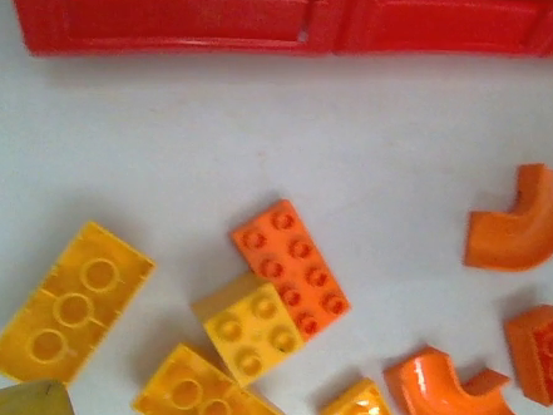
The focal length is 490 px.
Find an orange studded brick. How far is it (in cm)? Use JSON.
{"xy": [292, 266], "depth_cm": 23.1}
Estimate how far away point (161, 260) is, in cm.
21.8
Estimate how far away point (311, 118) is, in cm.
24.3
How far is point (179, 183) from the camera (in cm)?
22.1
